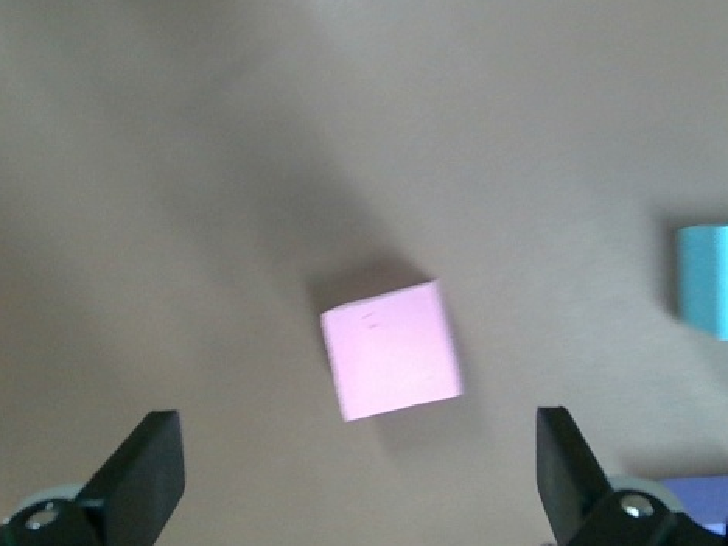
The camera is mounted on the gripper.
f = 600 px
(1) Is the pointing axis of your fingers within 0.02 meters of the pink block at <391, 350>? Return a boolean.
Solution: false
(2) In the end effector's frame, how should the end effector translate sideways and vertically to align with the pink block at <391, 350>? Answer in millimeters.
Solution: Go 8 millimeters to the right and 41 millimeters down.
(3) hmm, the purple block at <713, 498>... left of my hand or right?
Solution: Right.
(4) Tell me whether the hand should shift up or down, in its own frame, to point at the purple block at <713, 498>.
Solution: You'd move down.
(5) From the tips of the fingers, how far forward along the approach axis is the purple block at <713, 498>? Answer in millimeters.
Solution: That'd be 145 millimeters.
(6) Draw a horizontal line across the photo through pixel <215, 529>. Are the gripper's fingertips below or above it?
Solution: The gripper's fingertips appear above pixel <215, 529> in the photo.
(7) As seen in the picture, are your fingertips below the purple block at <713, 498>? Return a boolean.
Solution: False.
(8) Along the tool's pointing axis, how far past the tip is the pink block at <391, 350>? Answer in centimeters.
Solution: 15.4 centimeters in the pointing direction.
